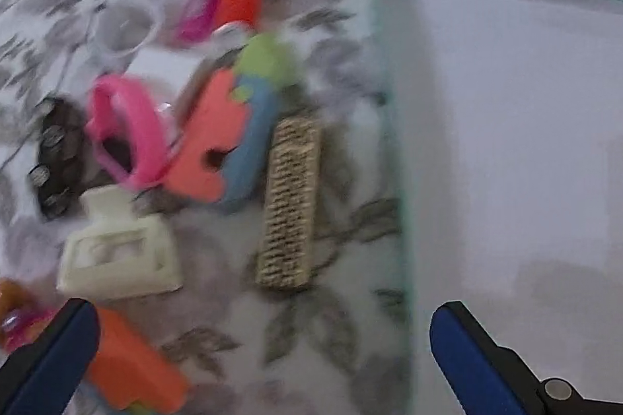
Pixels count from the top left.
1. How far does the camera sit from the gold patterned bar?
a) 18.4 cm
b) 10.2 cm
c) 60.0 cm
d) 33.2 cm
a
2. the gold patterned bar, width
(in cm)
2.4 cm
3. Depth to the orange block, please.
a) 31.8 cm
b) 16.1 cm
b
